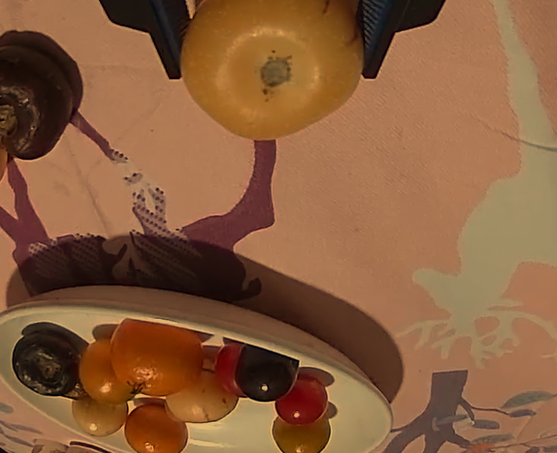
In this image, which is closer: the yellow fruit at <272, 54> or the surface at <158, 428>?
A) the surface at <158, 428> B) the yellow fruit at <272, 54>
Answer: B)
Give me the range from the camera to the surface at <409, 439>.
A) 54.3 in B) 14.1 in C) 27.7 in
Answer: B)
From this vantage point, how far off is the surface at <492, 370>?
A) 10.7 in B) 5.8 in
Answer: A)
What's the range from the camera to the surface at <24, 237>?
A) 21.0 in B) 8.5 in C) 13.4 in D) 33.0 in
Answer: B)
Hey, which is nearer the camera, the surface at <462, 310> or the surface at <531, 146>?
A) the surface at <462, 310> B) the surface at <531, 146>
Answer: B)
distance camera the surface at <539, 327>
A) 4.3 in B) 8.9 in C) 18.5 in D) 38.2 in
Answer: B)
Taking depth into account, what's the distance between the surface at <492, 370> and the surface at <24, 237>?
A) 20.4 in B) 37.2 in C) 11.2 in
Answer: C)
